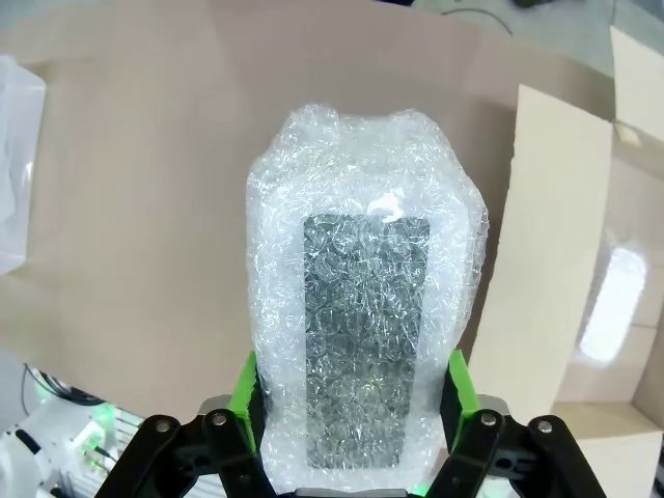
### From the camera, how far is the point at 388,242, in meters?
Approx. 0.106 m

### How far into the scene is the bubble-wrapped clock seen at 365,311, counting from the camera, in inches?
Approx. 4.5 in

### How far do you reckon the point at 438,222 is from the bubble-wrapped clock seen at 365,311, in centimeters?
Approx. 3.4 cm

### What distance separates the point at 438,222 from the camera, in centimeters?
Approx. 10.4 cm

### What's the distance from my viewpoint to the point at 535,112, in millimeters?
Approx. 278 mm

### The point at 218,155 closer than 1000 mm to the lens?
Yes

